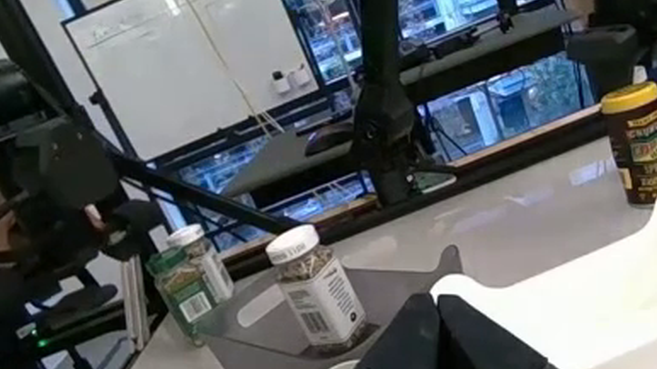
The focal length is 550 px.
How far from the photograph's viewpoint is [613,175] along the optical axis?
1.957ft

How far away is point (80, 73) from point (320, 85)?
129.2cm

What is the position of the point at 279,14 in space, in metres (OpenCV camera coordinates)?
(-0.260, -0.950, 3.220)

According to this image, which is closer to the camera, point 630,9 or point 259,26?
point 630,9

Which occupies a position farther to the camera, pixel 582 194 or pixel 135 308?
pixel 135 308

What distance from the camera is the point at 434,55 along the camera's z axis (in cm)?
111.1

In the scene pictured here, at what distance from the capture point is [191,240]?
23.95 inches

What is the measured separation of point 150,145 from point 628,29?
301.6cm

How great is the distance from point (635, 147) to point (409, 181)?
0.344 meters

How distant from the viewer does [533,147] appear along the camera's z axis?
2.545 feet

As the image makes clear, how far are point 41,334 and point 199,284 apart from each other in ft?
1.315

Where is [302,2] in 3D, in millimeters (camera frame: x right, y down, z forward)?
(-140, -1049, 3312)

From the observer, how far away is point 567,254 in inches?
18.74

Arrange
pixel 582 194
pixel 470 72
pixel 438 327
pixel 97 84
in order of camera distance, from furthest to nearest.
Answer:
pixel 97 84 → pixel 470 72 → pixel 582 194 → pixel 438 327

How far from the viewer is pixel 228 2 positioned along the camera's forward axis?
319.5 centimetres

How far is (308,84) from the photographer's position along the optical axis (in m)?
3.307

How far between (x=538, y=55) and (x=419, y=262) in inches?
23.95

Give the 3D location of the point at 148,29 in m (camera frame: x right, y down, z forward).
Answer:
(-0.951, -0.825, 3.142)

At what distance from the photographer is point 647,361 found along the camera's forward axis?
0.747ft

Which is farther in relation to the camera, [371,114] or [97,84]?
[97,84]

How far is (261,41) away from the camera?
322.0 centimetres

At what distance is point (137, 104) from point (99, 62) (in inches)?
11.02

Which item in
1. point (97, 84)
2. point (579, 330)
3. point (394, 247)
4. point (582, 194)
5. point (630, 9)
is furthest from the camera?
point (97, 84)
